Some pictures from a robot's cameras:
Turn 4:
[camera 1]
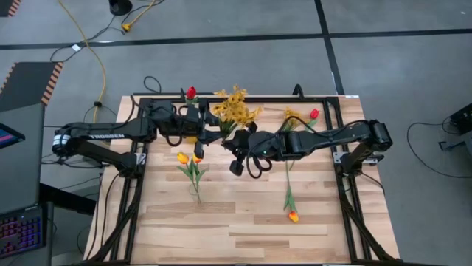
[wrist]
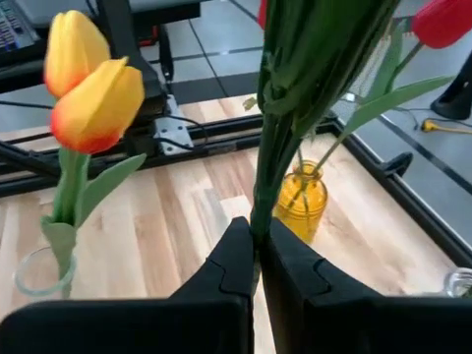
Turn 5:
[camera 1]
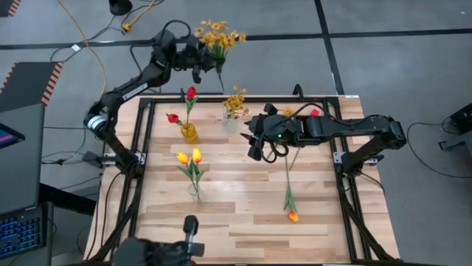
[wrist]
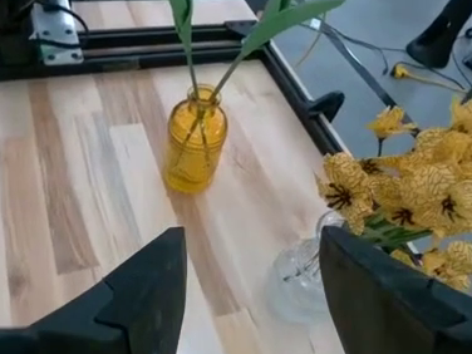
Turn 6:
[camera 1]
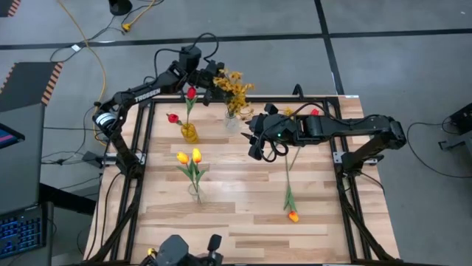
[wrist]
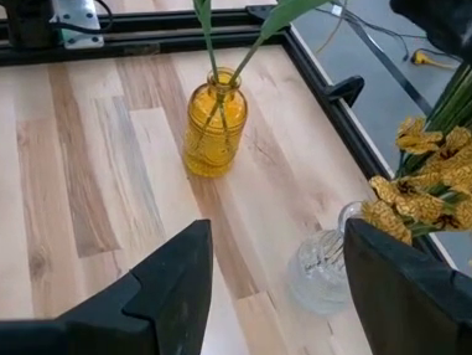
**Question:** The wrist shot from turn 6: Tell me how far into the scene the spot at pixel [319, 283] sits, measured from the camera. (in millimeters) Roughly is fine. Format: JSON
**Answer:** {"estimate_mm": 376}

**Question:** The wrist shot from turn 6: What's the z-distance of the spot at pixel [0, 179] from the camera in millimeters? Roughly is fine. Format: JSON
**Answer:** {"estimate_mm": 434}

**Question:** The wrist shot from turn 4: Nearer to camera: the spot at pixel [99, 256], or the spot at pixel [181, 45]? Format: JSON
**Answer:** {"estimate": "spot at pixel [99, 256]"}

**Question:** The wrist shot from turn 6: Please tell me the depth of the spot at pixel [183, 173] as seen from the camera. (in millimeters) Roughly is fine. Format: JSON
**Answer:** {"estimate_mm": 483}

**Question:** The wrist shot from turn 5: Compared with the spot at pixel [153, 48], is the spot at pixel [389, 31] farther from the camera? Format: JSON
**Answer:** {"estimate": true}

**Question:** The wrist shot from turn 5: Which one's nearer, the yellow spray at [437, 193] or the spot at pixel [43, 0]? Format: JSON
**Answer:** {"estimate": "yellow spray at [437, 193]"}

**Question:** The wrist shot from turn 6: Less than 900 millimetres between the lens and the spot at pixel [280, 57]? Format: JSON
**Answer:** {"estimate": true}

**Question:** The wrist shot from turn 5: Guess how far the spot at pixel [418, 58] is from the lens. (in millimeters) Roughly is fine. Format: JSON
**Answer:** {"estimate_mm": 2597}

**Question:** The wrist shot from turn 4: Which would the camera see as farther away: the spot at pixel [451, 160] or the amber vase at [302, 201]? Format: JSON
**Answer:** {"estimate": "spot at pixel [451, 160]"}

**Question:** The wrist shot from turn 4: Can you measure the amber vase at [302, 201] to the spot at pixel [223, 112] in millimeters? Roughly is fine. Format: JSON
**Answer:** {"estimate_mm": 350}

